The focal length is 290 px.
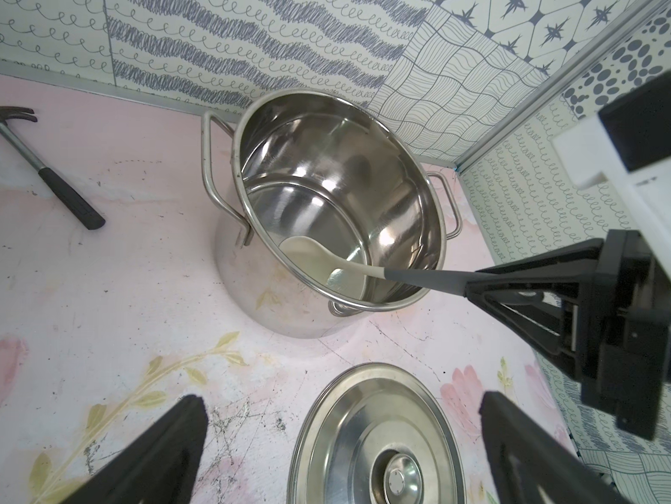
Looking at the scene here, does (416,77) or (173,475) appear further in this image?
(416,77)

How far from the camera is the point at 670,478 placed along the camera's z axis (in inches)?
19.95

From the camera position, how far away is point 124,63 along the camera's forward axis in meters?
0.41

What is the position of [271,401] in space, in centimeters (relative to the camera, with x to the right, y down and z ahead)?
(-7.6, 16.5, 34.8)

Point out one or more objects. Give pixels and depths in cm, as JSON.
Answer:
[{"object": "pot", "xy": [337, 143], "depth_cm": 42.4}]

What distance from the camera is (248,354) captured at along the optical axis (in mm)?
357

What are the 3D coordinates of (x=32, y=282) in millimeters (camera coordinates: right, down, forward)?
(-298, 28, 292)

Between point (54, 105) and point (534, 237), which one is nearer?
point (54, 105)

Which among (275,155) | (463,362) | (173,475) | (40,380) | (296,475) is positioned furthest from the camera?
(463,362)

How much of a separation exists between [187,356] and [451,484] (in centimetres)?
38.7

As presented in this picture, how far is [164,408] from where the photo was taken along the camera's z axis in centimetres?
30.0

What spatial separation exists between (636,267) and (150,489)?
0.21m

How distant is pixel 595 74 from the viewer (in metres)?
0.58

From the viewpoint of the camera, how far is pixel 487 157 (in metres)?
0.79

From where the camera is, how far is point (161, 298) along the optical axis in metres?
0.34

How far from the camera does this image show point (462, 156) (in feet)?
2.69

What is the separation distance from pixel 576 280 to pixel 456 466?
0.40 meters

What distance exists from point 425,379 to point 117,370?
0.41 metres
